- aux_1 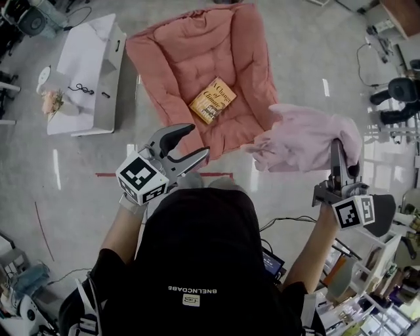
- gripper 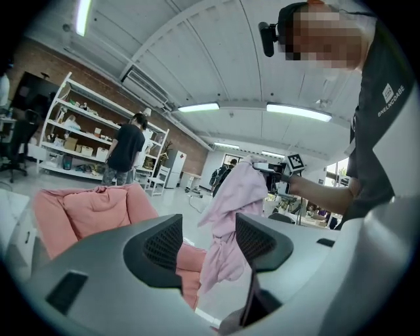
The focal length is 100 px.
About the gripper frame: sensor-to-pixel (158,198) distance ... 8.8 feet
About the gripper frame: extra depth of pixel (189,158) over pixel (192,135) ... 2.4 feet
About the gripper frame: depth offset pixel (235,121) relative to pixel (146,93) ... 3.2 feet
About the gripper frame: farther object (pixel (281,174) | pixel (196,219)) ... Pixel (196,219)
